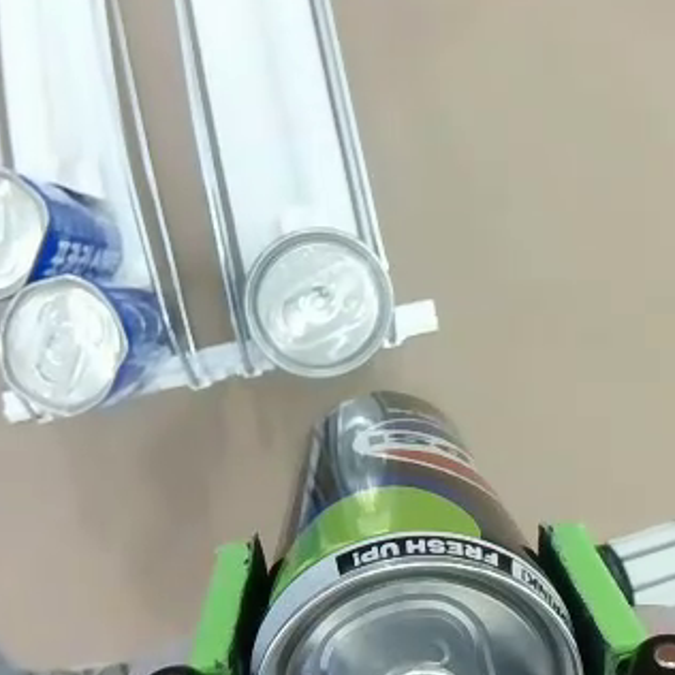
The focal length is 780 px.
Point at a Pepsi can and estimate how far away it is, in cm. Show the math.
Pixel: (84, 344)
Edges: (67, 276), (99, 405)
Apparent size = √((99 − 67)² + (405 − 276)²) = 133 px
Real size ≈ 4.9 cm
Distance = focal length × real size / apparent size = 780 × 4.9 / 133 = 28.7 cm
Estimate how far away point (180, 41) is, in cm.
40.9
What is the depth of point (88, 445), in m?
0.415
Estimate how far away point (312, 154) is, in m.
0.415
